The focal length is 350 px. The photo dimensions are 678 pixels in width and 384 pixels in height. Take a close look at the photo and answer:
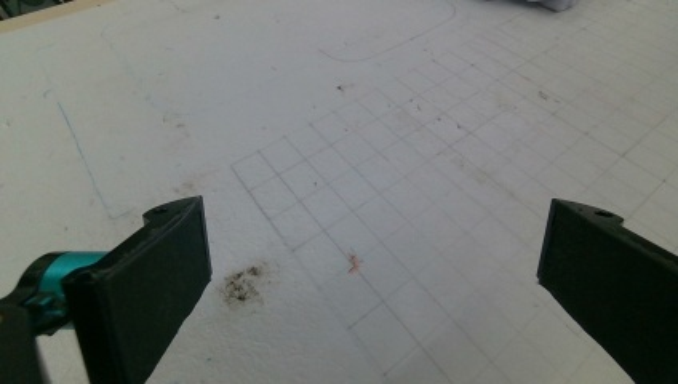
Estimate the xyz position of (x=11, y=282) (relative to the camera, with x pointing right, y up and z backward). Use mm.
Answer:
(-160, -44, -169)

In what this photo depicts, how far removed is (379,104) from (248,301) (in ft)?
0.510

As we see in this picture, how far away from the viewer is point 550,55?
0.908 ft

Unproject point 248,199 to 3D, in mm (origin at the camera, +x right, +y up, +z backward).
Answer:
(-52, -4, -197)

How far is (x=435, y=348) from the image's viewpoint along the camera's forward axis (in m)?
0.150

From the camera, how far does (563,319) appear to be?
0.156 meters

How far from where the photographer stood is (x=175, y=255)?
0.080 m

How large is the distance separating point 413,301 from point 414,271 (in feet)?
0.051

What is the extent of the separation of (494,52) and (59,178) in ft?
1.052

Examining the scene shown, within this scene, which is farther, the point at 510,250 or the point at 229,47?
the point at 229,47

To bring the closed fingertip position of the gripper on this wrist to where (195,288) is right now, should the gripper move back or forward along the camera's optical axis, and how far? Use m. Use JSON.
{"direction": "back", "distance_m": 0.025}

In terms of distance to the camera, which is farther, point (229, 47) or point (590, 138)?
point (229, 47)

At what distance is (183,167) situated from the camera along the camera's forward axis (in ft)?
0.694

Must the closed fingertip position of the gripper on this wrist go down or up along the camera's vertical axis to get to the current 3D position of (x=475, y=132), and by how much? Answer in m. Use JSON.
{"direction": "up", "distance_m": 0.047}

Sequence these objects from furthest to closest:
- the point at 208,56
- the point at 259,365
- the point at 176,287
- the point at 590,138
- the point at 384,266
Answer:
the point at 208,56 > the point at 590,138 > the point at 384,266 > the point at 259,365 > the point at 176,287

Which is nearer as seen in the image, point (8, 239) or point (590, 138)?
point (8, 239)

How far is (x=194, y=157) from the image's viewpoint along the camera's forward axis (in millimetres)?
216

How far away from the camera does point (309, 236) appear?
18.3cm

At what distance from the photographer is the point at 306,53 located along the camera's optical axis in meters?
0.282

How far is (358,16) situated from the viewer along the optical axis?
0.315 m

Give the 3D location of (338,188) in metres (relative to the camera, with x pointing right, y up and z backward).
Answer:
(-0.001, 0.002, -0.201)

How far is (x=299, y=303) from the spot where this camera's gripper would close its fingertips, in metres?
0.071

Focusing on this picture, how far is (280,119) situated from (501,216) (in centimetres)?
15.0

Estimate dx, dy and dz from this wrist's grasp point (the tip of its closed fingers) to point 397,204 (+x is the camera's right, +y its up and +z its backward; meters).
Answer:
(0.023, 0.001, -0.081)

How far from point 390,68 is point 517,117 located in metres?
0.099

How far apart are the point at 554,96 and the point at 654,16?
0.171 m

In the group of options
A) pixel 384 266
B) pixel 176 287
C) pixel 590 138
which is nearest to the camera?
pixel 176 287
